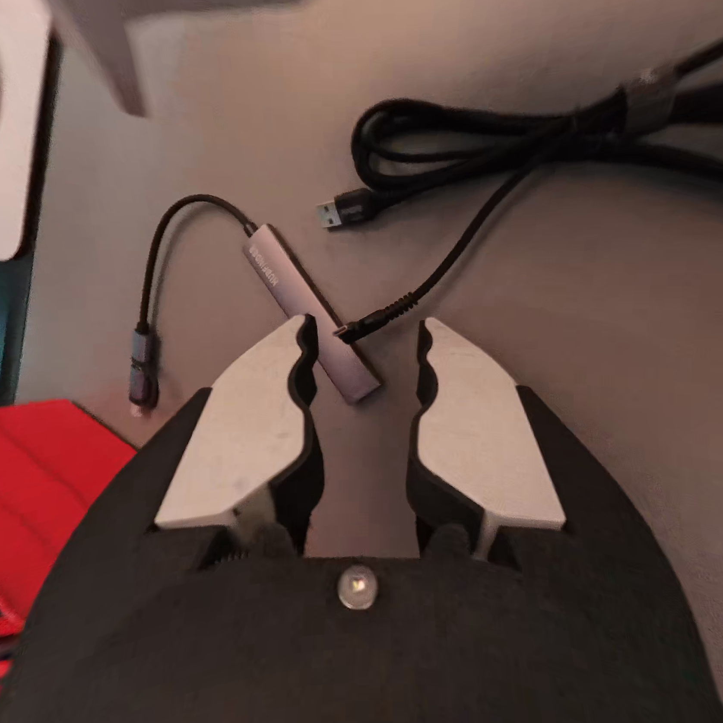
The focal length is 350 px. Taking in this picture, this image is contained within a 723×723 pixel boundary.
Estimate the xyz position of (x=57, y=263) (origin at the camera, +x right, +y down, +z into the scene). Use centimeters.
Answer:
(-22.5, -7.3, 25.8)

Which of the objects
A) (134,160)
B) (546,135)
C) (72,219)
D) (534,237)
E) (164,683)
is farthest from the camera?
(72,219)

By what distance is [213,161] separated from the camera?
0.194 meters

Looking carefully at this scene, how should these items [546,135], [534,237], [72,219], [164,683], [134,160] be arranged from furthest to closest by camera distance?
[72,219], [134,160], [534,237], [546,135], [164,683]

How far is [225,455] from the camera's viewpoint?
0.075 meters

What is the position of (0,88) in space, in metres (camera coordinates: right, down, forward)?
(-0.259, -0.196, 0.245)

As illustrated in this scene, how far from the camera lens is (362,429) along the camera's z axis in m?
0.188

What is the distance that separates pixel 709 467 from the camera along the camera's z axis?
134 millimetres

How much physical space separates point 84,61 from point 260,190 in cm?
16.0

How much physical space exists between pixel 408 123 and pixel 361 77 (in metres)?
0.036

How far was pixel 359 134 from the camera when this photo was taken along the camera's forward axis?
0.152 metres

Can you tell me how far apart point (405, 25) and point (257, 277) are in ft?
0.452

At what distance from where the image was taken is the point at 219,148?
0.192m

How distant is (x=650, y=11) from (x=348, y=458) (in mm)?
224

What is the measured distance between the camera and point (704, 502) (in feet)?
0.449

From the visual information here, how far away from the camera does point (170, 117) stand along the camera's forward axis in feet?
0.657

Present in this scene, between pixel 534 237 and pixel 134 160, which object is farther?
pixel 134 160

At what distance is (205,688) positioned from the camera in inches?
1.72

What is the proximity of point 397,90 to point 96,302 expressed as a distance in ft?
0.790

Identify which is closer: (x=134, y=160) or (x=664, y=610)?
(x=664, y=610)

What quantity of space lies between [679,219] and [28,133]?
386 mm

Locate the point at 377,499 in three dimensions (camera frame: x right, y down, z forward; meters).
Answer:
(0.009, 0.074, 0.192)
